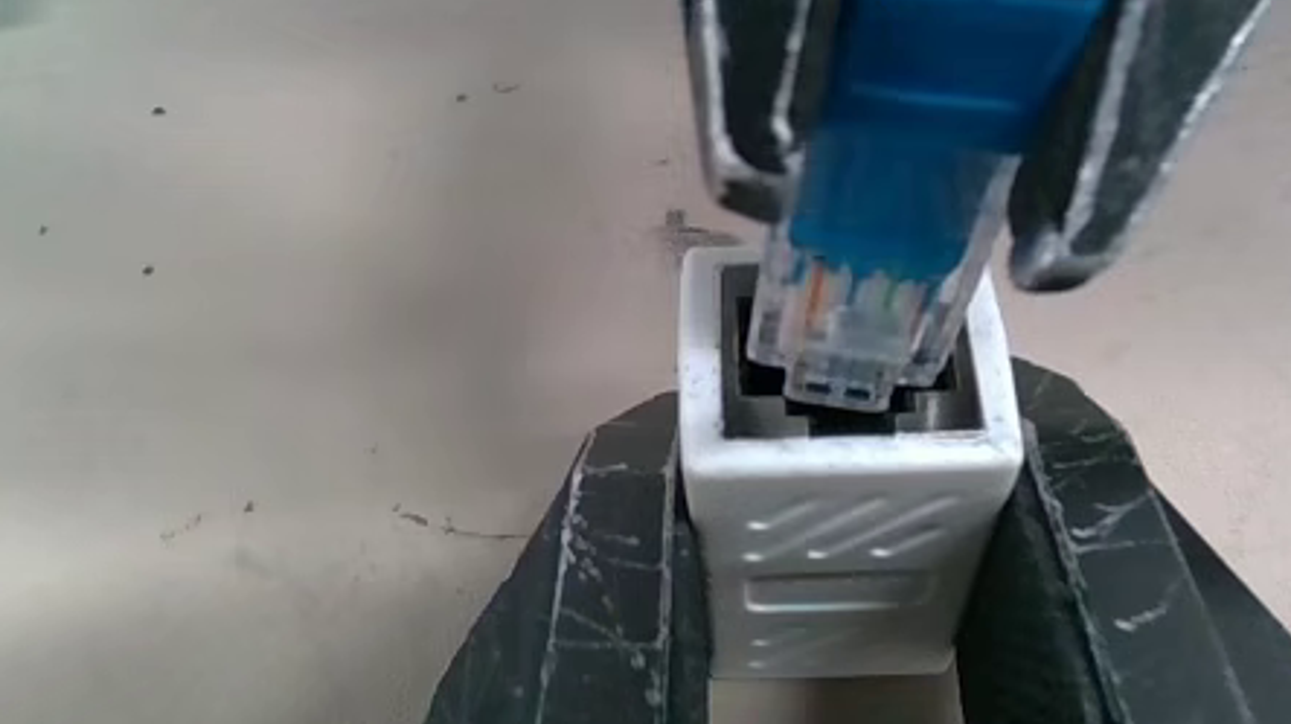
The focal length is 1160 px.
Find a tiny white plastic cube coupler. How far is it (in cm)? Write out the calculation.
Position in the image: (847, 542)
Endpoints: (678, 460), (1022, 460)
Size in pixels = 1022 - 678 = 344 px
Real size ≈ 2.1 cm
Distance from the camera = focal length × real size / size in pixels = 1160 × 2.1 / 344 = 7.1 cm
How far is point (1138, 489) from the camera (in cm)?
7.2
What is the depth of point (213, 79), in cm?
12.8
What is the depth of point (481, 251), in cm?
11.5
